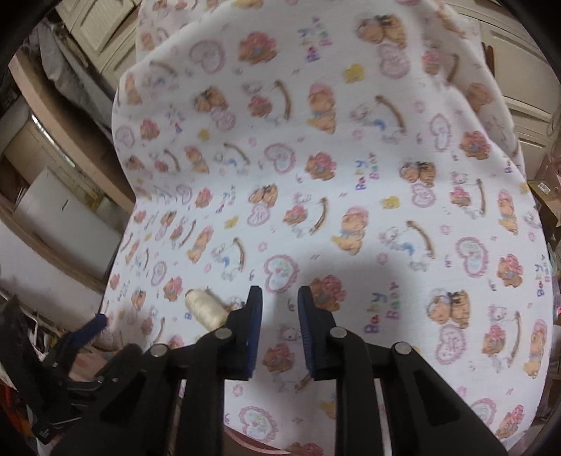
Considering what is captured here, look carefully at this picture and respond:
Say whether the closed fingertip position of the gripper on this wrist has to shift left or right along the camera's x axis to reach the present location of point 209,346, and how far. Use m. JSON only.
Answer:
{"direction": "left", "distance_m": 0.027}

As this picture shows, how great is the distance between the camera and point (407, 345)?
0.066m

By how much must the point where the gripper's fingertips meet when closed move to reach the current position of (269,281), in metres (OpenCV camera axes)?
(-0.009, 0.001, 0.052)

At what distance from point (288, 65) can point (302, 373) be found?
0.235m

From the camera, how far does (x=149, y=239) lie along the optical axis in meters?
0.295

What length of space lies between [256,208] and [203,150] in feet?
0.323

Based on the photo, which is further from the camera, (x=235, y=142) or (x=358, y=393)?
(x=235, y=142)

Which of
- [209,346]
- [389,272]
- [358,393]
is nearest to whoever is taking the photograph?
[358,393]

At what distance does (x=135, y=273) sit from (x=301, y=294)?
0.897 ft

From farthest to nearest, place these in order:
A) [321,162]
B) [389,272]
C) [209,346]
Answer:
[321,162] > [389,272] > [209,346]

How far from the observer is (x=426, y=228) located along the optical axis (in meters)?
0.150

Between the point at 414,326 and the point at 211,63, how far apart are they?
0.262 metres

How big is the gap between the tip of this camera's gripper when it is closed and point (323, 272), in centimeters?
5.2

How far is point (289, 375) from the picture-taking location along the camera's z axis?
0.131 metres

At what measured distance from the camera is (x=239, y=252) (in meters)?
0.211

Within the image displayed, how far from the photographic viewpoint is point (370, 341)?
12.5 cm

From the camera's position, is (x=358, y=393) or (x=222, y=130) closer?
(x=358, y=393)

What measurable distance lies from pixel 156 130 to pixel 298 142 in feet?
0.564

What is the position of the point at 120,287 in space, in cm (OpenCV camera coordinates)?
(-25.2, 8.1, 26.6)

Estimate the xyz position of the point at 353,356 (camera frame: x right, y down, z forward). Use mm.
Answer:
(26, 42, 63)

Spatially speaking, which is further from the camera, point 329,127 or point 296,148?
point 296,148

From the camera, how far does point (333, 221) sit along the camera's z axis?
189 mm

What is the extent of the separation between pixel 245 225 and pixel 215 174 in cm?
9.0

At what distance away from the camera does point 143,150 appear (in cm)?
23.3

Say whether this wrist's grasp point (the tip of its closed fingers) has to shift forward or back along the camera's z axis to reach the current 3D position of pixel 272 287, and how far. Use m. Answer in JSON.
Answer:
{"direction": "forward", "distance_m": 0.047}

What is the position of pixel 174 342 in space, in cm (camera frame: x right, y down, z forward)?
(-10.6, 10.7, 18.0)

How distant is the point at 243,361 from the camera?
68 mm
